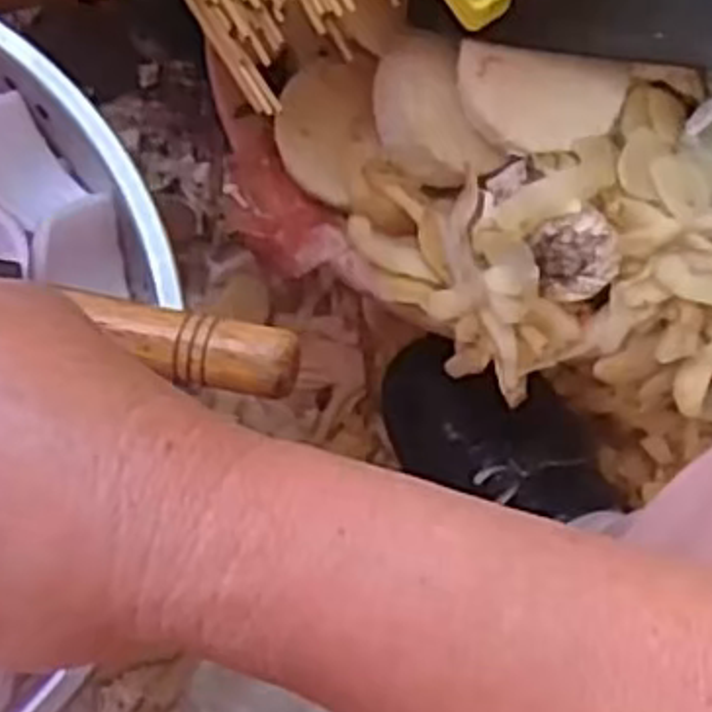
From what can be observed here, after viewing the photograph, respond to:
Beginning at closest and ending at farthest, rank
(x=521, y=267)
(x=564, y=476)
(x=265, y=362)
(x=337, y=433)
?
(x=265, y=362) → (x=521, y=267) → (x=564, y=476) → (x=337, y=433)

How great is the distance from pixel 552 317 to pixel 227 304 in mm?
264

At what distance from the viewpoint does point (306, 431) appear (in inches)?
29.67

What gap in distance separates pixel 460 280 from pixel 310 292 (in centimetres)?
21.7

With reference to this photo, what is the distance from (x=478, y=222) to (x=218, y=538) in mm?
388

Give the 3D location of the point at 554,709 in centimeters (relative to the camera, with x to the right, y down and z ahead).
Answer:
(3.5, 6.3, 21.2)

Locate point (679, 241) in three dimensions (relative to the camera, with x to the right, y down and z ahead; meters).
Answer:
(0.161, -0.057, 0.593)

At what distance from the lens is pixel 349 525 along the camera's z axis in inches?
8.59

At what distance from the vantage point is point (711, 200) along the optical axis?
1.975 feet

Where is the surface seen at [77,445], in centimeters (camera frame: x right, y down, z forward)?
(-5.2, 1.7, 21.9)

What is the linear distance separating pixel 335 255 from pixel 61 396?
0.395 m

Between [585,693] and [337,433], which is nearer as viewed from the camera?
[585,693]

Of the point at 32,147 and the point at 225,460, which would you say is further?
the point at 32,147

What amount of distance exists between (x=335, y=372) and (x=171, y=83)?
0.237 m

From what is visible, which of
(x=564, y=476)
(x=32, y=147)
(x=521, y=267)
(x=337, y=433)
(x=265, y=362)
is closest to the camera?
(x=265, y=362)

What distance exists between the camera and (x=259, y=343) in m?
0.397

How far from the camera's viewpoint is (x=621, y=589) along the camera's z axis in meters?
0.219

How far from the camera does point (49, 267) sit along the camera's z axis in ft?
1.433

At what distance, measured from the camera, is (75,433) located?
220 millimetres

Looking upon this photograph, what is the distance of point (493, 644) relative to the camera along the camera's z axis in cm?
21.2

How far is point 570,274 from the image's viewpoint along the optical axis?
0.583 metres

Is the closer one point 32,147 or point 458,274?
point 32,147

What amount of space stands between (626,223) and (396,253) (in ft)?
0.377
